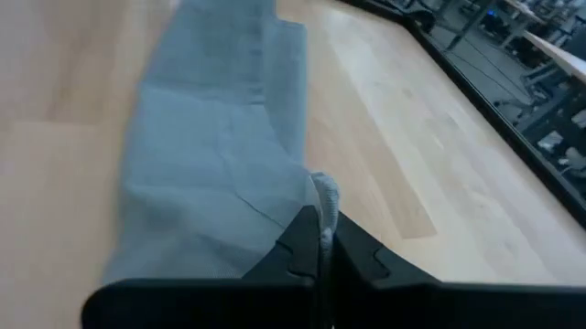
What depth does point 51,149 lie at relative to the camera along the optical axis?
18.4cm

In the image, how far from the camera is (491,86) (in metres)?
3.154

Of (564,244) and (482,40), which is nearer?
(564,244)

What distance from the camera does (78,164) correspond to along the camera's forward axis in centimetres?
18.6

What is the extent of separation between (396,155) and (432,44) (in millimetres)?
454

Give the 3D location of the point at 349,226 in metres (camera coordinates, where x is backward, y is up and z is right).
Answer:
(-0.088, -0.018, 0.016)

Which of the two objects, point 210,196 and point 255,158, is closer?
point 210,196

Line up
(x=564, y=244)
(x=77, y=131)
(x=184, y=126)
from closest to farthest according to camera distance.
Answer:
(x=77, y=131)
(x=184, y=126)
(x=564, y=244)

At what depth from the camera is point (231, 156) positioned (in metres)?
0.232

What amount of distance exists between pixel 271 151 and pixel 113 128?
0.387 feet

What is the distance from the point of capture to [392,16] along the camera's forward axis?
712 millimetres

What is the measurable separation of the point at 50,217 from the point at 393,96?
41.5 cm

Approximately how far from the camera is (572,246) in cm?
36.9

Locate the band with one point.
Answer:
[210,155]

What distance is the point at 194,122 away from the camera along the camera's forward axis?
242 millimetres

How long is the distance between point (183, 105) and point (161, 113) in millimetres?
22

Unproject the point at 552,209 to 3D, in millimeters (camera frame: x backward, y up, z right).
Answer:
(-412, -61, 360)

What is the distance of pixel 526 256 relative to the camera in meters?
0.316
